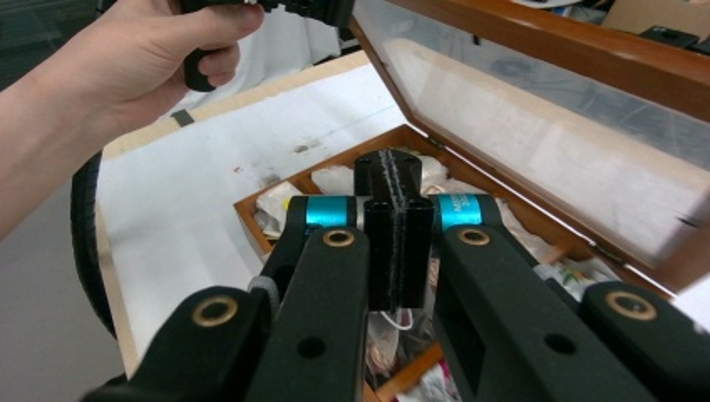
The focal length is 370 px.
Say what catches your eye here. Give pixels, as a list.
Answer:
- thin white string [399, 322]

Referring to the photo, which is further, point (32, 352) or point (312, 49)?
point (312, 49)

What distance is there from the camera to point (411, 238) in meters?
0.093

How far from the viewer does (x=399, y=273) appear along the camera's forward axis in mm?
98

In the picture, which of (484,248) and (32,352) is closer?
(484,248)

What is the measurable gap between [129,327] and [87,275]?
10.2cm

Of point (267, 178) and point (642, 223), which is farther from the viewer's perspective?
point (267, 178)

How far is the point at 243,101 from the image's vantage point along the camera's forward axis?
1.781 feet

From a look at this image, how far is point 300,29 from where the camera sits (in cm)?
170.8

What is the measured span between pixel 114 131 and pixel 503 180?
294 mm

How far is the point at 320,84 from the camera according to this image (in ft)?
1.826

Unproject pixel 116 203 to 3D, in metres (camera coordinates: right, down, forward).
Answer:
(-0.258, 0.003, 0.391)

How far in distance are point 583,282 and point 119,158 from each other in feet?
1.646

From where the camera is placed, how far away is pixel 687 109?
0.360 ft

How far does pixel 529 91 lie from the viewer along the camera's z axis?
173 millimetres

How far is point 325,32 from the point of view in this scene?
5.892 ft

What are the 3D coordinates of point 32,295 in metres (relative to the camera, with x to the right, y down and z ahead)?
(-1.036, 0.307, 1.162)

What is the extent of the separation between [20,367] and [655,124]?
1.444 metres
